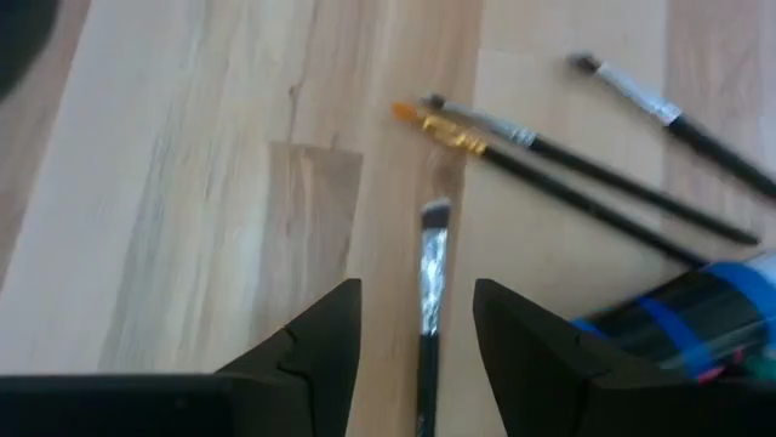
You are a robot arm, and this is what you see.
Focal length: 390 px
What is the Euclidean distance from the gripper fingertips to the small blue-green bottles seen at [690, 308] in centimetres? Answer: around 9.7 centimeters
